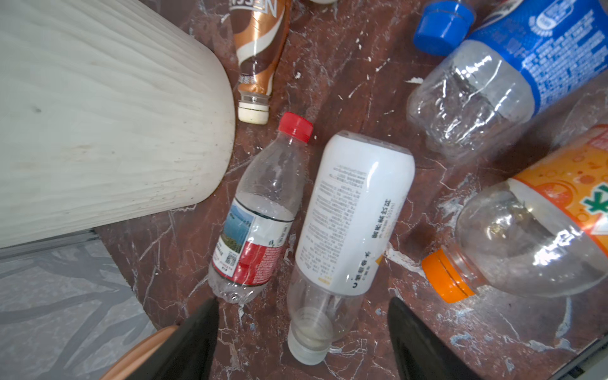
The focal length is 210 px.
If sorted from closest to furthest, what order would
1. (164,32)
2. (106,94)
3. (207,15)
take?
1. (106,94)
2. (164,32)
3. (207,15)

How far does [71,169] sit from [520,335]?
0.346 meters

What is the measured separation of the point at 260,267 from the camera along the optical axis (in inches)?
7.81

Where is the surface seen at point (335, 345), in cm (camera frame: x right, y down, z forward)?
(3.5, 15.5, 22.5)

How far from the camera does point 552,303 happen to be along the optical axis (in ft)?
0.473

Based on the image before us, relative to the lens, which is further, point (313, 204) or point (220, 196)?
point (220, 196)

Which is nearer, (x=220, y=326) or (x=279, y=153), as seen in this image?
(x=279, y=153)

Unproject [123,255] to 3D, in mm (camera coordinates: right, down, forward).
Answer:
(-378, 130, 449)

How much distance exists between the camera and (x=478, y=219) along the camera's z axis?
0.415 feet

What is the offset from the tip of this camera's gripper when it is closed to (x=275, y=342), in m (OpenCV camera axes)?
(-0.033, 0.128, 0.171)

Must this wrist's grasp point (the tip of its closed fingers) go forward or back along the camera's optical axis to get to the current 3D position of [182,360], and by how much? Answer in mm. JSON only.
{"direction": "back", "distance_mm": 26}

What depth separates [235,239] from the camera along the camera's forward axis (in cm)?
19.1

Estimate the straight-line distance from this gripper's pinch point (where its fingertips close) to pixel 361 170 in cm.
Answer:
8.2

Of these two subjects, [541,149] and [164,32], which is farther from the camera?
[164,32]

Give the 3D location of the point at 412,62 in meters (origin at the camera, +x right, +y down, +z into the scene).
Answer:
(0.090, -0.097, 0.174)

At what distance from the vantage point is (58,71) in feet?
0.468

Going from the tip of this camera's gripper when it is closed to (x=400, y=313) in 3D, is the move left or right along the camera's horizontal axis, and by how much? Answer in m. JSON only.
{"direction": "right", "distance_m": 0.038}

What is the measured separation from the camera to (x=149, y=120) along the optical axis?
0.641 feet

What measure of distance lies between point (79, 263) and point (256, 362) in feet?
1.742

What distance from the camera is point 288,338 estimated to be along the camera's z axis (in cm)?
19.8

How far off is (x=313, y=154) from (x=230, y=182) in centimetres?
12.8

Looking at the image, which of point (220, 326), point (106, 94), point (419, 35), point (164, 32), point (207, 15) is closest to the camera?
point (419, 35)

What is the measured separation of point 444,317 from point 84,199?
1.019 feet

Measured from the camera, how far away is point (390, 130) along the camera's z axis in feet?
0.609

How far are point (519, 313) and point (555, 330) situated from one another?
0.75 inches

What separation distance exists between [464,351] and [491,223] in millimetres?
117
